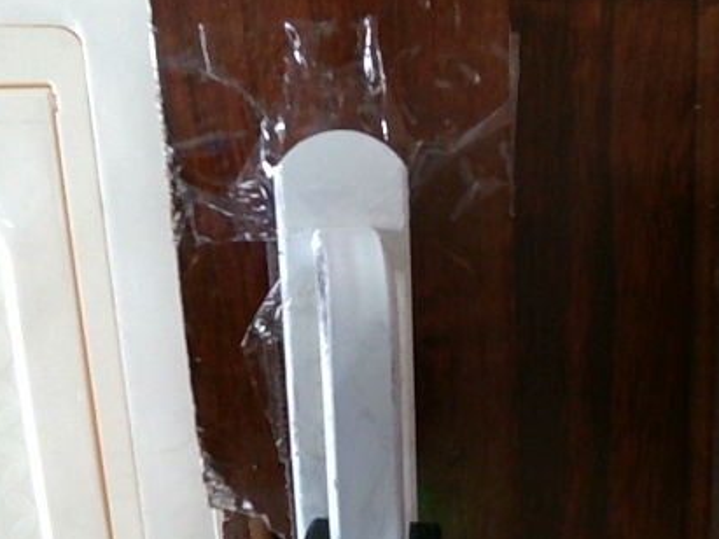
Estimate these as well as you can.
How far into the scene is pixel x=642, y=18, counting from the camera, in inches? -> About 9.9in.
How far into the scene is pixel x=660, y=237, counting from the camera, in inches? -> About 10.4in.
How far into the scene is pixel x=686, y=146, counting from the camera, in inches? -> About 10.3in.
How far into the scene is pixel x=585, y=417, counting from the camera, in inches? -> About 10.7in.
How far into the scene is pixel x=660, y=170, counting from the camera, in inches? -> About 10.3in.
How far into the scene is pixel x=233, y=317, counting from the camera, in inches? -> About 6.4in.
